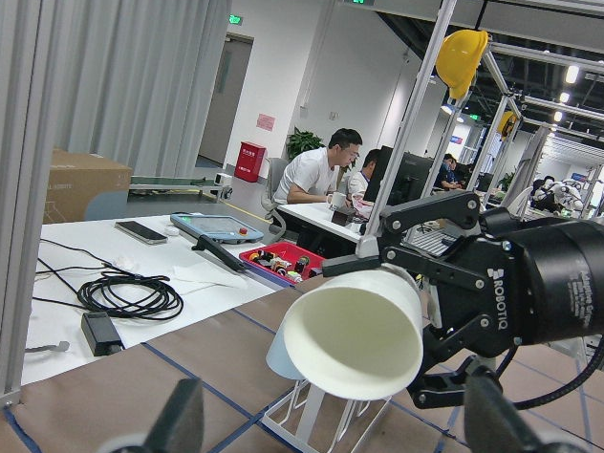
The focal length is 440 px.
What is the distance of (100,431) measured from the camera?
0.549 m

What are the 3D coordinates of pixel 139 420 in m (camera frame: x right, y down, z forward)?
(-0.215, 0.255, 0.584)

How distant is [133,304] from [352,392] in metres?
0.809

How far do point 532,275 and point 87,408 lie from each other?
558 mm

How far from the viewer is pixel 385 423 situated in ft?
2.391

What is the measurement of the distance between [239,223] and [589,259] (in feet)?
4.914

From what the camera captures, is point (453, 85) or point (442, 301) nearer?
point (442, 301)

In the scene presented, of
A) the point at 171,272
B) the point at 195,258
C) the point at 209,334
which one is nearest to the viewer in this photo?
the point at 209,334

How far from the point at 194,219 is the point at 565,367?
1.241m

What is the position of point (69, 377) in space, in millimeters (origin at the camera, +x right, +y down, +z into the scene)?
(-324, 211, 617)

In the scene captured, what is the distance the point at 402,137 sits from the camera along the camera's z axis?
140.1cm

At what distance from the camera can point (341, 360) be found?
0.284 metres

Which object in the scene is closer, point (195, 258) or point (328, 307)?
point (328, 307)

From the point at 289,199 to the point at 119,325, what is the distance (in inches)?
90.44

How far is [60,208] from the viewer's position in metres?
2.886

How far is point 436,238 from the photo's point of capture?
31.0cm

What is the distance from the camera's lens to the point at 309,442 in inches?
24.98

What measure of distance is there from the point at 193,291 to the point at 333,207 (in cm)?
153.9

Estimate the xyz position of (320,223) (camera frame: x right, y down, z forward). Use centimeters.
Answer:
(9.9, -1.8, 235.3)

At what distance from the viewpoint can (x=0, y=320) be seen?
1.593ft

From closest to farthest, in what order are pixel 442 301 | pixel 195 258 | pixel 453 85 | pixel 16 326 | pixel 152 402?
pixel 442 301, pixel 16 326, pixel 152 402, pixel 195 258, pixel 453 85

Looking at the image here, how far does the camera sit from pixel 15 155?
1.428 feet

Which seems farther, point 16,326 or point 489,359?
point 16,326
